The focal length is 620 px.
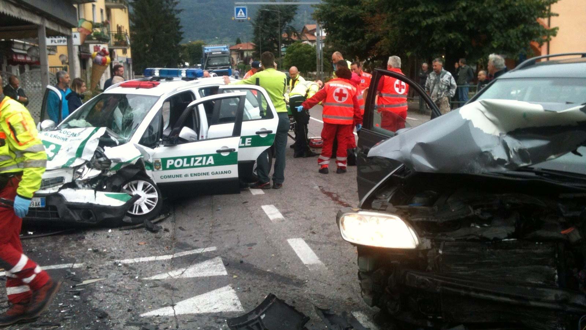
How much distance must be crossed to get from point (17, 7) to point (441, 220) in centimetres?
1431

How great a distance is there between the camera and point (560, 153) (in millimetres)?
3133

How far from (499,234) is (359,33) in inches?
1247

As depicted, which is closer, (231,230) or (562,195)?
(562,195)

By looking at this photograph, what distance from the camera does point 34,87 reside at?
17125 mm

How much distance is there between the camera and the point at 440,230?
335cm

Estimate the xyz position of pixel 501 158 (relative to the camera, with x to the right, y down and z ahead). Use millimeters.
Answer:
(1070, -33, 3152)

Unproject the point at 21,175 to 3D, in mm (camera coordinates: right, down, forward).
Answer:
(-1970, 78, 4457)

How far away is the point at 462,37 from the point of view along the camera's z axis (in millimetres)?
22609

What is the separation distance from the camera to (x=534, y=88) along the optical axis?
4.61 meters

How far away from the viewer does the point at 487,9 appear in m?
21.9

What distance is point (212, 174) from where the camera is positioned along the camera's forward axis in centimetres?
781

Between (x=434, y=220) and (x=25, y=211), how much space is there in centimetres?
280

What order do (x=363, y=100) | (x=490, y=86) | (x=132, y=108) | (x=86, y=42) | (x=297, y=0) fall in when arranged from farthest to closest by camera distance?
(x=86, y=42) > (x=297, y=0) > (x=363, y=100) > (x=132, y=108) > (x=490, y=86)

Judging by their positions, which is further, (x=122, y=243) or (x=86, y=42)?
(x=86, y=42)

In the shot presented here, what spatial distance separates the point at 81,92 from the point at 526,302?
30.8ft

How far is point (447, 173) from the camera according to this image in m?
3.34

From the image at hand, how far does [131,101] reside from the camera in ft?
26.6

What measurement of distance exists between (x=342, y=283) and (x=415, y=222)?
1.90 m

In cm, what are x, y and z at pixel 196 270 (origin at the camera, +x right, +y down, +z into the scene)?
(-88, 96, 562)

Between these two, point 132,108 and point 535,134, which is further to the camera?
point 132,108

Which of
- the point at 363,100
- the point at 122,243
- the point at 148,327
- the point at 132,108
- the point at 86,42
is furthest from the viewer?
the point at 86,42

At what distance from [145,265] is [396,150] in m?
3.24
